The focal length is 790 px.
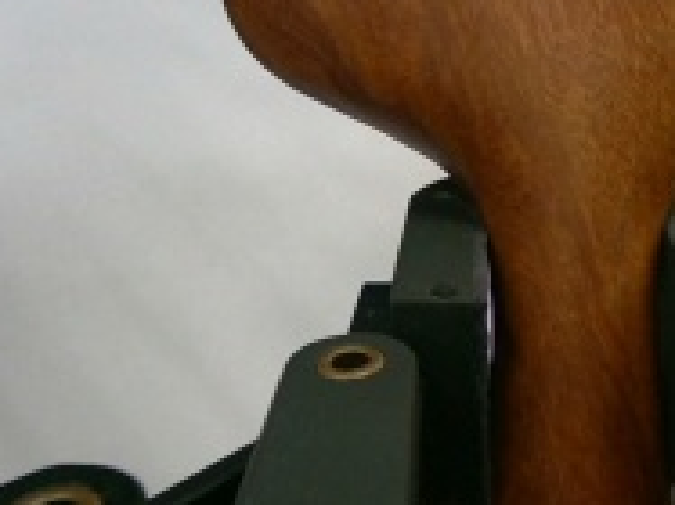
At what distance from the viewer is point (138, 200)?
0.341m

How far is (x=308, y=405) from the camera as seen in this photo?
0.070 meters

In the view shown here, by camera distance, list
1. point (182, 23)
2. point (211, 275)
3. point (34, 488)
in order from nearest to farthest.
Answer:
point (34, 488) → point (211, 275) → point (182, 23)

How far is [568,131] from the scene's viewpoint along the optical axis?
8.9 cm

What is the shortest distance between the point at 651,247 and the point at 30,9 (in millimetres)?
461

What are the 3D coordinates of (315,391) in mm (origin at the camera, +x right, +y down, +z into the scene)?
(-2, 12, 72)

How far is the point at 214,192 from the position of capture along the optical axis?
34.6cm

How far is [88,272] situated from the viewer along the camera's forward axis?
30.6 centimetres

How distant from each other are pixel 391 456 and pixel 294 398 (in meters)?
0.012

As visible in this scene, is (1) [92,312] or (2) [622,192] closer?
(2) [622,192]

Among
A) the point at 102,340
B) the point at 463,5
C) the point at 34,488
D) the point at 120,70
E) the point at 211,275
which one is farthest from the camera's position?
the point at 120,70

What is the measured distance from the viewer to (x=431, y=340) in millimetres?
78

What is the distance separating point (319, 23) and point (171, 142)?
0.290m

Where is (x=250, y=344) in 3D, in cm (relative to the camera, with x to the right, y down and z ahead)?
(-2.8, 3.1, 27.7)

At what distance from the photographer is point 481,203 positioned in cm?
9.4

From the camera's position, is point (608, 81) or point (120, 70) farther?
point (120, 70)

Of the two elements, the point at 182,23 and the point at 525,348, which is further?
the point at 182,23

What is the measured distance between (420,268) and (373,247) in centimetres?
23.7

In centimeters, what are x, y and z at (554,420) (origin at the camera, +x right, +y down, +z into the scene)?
(2.4, 1.9, 8.5)

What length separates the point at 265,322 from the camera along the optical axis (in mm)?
286

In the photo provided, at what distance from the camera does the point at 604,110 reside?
0.289 ft

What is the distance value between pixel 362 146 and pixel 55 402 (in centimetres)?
18.4

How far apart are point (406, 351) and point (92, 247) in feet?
0.850
